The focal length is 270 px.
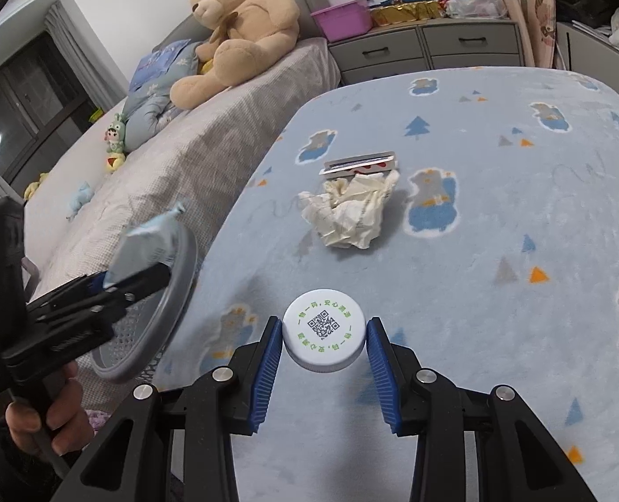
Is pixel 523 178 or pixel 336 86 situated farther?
pixel 336 86

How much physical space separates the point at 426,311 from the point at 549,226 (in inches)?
5.11

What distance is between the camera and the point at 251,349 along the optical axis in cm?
9.4

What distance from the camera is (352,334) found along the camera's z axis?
0.114 m

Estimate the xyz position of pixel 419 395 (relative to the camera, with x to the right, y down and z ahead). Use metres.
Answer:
(0.033, 0.044, 0.068)

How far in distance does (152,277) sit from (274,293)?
0.111m

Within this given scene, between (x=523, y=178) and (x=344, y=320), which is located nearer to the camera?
(x=344, y=320)

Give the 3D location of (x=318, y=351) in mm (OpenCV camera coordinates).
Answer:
(3, 43, 112)

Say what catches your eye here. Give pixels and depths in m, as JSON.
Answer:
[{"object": "pack", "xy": [148, 248], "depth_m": 0.166}, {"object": "basket", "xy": [173, 314], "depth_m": 0.268}, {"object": "flat silver wrapper", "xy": [359, 164], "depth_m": 0.281}, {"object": "QR code", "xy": [324, 334], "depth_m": 0.115}, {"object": "blue patterned rug", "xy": [523, 226], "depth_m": 0.167}]

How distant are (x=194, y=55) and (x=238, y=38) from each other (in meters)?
0.395

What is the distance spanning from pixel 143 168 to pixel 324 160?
55.7 cm

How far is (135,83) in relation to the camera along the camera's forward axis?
1250 mm

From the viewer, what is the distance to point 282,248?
27.3 centimetres

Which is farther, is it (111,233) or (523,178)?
(111,233)

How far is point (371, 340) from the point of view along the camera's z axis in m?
0.110

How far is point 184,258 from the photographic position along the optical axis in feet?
0.992

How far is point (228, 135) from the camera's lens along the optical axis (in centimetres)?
68.8

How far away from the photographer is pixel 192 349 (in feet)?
0.797
